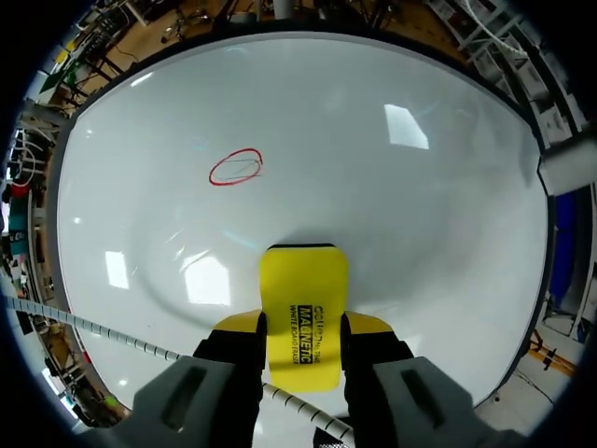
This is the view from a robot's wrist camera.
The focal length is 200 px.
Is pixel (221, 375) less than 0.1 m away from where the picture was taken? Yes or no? yes
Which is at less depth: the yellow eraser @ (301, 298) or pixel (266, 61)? Should be the yellow eraser @ (301, 298).
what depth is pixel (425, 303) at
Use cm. 13.5 cm, roughly.
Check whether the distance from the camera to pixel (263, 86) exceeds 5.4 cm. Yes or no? yes
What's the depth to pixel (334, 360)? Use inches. I'd say 3.8 in.
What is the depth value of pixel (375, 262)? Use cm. The camera is 13.3 cm from pixel (375, 262).
